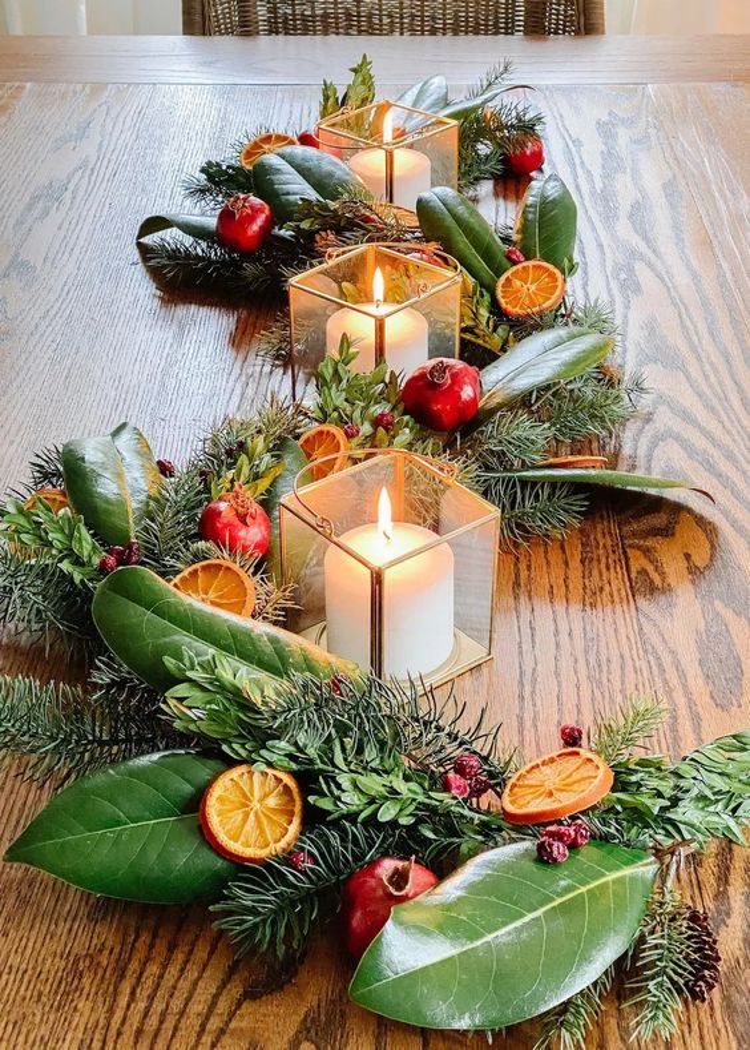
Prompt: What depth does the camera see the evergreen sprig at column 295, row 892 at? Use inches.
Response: 42.4 inches.

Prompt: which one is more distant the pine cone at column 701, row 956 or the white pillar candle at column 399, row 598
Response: The white pillar candle.

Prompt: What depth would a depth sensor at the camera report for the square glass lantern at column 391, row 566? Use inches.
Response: 47.2 inches.

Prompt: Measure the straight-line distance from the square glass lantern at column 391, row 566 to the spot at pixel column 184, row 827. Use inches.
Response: 8.2 inches.

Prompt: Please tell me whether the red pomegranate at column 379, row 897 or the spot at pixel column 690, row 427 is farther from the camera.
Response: The spot at pixel column 690, row 427.

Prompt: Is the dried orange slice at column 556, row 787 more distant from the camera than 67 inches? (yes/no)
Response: No.

